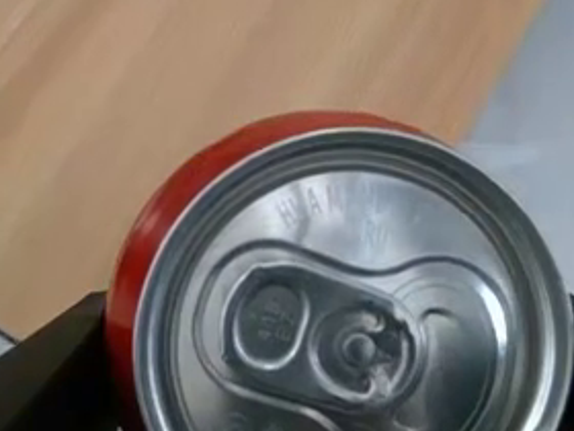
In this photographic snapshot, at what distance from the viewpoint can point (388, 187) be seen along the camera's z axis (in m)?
0.091

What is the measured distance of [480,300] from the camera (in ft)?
0.300

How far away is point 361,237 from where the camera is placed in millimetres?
90

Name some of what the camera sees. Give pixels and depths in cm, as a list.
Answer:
- shelf board (220, 37): 23.1 cm

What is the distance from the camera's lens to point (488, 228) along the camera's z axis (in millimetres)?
92

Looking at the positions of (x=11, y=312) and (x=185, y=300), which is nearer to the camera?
(x=185, y=300)

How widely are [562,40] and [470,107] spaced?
84 millimetres

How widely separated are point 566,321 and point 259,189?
0.045 m

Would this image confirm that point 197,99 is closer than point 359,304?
No

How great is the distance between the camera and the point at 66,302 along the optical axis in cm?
22.2

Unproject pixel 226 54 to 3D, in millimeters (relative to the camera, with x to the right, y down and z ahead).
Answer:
(-21, -56, 231)

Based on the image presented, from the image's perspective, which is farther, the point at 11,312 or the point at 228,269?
the point at 11,312

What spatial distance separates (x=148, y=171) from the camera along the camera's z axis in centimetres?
22.6

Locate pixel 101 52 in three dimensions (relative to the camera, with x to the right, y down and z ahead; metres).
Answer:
(-0.064, -0.056, 0.227)

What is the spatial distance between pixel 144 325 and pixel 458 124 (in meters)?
0.173

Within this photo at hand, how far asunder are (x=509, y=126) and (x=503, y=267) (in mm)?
204

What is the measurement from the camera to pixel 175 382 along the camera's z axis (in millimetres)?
85

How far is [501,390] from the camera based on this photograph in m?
0.091
